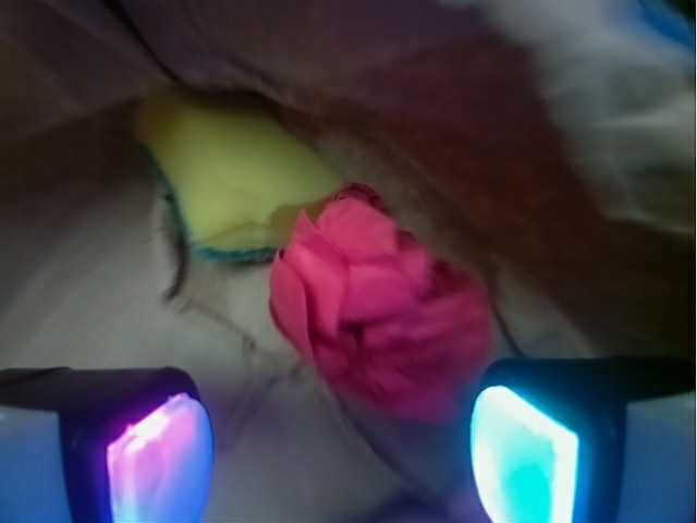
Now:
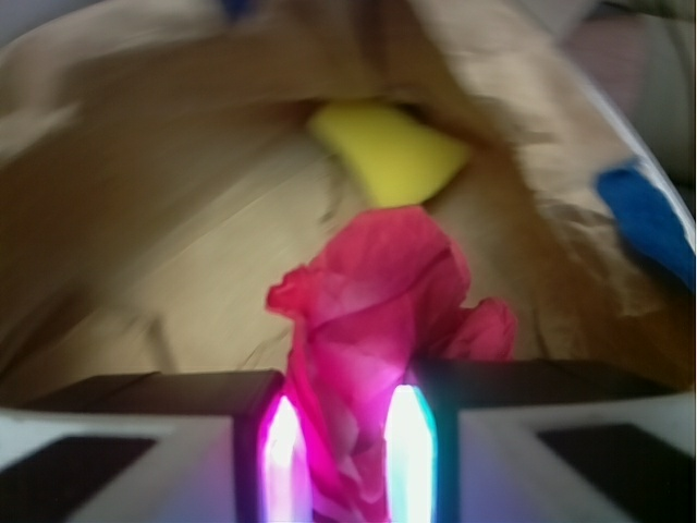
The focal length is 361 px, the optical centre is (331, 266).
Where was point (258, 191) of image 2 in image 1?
[71, 281]
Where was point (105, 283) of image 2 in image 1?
out of view
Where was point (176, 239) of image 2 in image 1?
out of view
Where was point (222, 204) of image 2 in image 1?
[22, 317]
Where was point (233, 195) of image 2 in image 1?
[35, 299]
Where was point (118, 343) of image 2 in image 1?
out of view
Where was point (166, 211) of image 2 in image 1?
out of view
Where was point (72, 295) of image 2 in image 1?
out of view
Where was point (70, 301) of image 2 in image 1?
out of view
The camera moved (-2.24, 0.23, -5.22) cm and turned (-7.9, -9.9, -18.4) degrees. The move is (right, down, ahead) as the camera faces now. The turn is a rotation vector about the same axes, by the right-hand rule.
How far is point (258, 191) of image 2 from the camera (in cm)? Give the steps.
Same point in image 1: (71, 281)
Lens distortion: too large to triangulate
Depth by eye ≈ 17.0 cm
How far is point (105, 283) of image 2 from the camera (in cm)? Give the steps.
Same point in image 1: out of view, so can't triangulate
Depth by eye ≈ 16.4 cm
